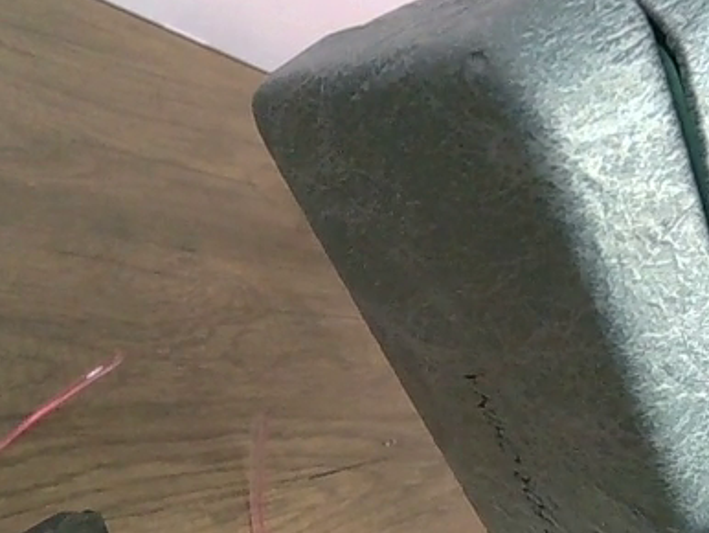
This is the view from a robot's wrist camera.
Along the viewing direction, how far away is the spot at (544, 521)?
=> 11.7cm
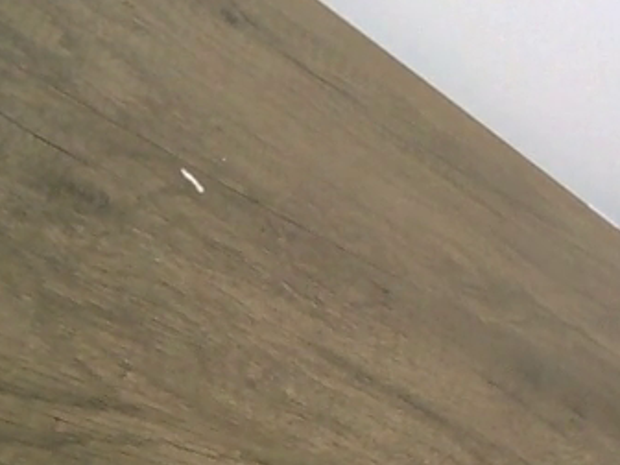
Along the viewing direction, how far away is the spot at (558, 261)?
=> 55.9cm
